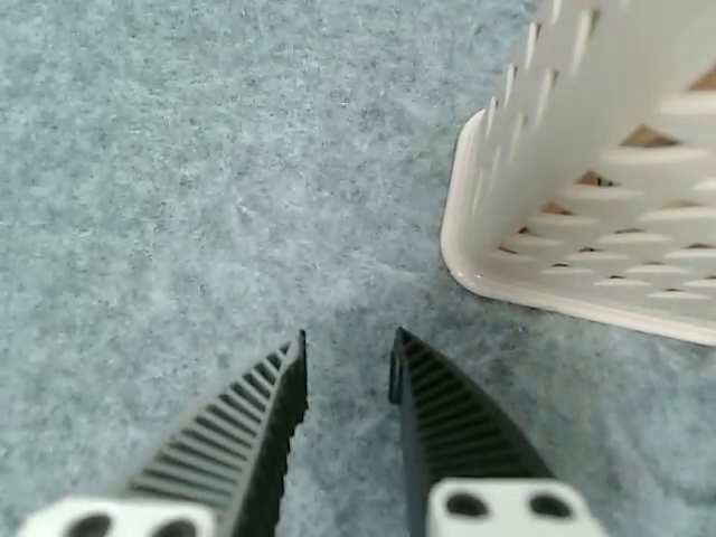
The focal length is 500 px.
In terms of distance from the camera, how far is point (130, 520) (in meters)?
0.070

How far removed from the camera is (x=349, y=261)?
0.535 ft

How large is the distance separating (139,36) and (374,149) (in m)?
0.093

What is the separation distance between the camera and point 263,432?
0.093 metres

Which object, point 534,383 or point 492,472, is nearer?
point 492,472

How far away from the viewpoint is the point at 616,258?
4.47 inches

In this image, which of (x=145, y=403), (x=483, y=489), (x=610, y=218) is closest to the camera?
(x=483, y=489)

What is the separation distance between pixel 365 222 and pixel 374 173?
0.057 ft

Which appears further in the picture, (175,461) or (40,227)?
(40,227)

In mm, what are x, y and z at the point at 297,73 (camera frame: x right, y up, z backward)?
(-21, 70, -178)

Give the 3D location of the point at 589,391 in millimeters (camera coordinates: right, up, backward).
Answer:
(71, -36, -154)

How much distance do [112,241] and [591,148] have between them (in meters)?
0.143

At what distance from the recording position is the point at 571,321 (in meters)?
0.158

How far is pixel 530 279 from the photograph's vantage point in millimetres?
146

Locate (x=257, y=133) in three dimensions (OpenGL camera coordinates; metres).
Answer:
(-0.033, 0.048, -0.173)

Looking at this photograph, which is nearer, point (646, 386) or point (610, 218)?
point (610, 218)

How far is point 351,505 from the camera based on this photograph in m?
0.147

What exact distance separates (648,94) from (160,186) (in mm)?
145

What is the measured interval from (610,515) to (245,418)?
0.380ft

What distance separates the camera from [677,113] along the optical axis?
6.5cm

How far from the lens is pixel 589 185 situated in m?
0.088

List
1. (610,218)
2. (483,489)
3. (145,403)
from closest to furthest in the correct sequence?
(483,489) < (610,218) < (145,403)

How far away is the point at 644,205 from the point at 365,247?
0.294 feet
